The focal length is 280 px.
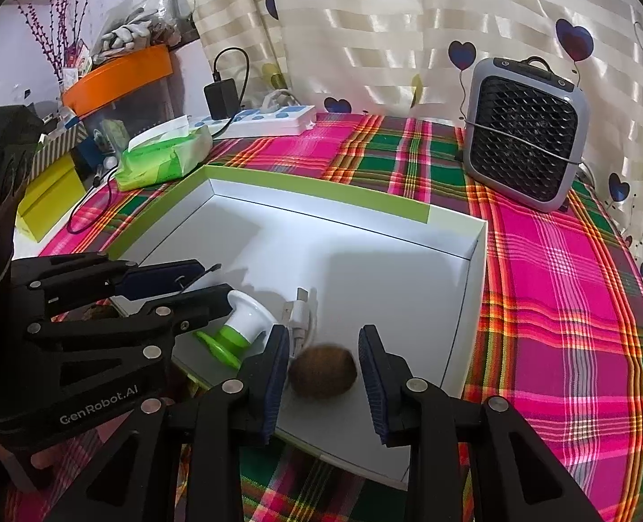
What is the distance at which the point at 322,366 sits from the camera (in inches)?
4.44

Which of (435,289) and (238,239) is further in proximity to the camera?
(238,239)

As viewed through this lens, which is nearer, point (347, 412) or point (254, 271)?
point (347, 412)

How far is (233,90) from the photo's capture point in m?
0.378

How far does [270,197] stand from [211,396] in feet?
0.578

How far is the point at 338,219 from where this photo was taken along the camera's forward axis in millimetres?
202

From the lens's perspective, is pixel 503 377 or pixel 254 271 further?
pixel 254 271

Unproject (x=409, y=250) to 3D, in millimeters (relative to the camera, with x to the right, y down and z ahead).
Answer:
(60, -7, 179)

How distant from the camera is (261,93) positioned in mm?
425

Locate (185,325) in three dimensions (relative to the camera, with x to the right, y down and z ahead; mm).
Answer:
(-64, 30, 116)

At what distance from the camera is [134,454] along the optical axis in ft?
0.155

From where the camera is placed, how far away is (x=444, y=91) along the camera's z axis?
31.8 centimetres

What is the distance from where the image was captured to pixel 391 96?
1.200 feet

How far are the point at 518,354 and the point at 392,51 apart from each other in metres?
0.400

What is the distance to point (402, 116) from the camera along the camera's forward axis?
0.386m

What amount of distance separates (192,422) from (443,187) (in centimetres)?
26.0

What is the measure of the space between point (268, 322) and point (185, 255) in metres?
0.118

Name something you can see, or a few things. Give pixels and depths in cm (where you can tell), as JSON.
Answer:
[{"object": "white cable", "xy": [300, 318]}, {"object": "green tissue pack", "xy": [160, 156], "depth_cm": 29.5}, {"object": "grey fan heater", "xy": [524, 138], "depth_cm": 17.3}]
